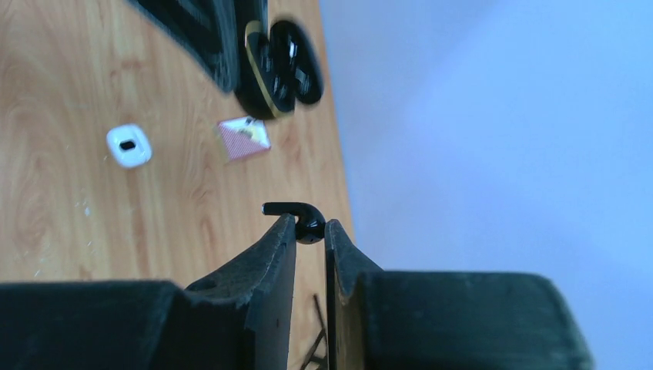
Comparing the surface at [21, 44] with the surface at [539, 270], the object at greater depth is the surface at [539, 270].
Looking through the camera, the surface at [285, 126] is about 25 inches away.
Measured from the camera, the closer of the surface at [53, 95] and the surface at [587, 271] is the surface at [53, 95].
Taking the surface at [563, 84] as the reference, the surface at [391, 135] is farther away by 8 inches.
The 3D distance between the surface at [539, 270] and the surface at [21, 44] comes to 30 inches.
